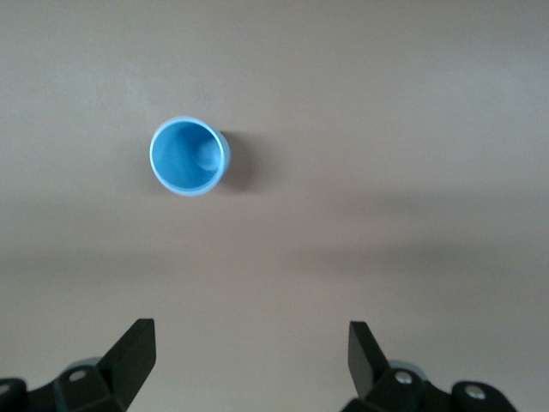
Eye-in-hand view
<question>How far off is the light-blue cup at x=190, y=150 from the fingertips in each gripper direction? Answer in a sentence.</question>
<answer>Expressed in the hand's own frame, the displacement to the light-blue cup at x=190, y=150 is 10.0cm to the left, 10.2cm up and 28.7cm forward.</answer>
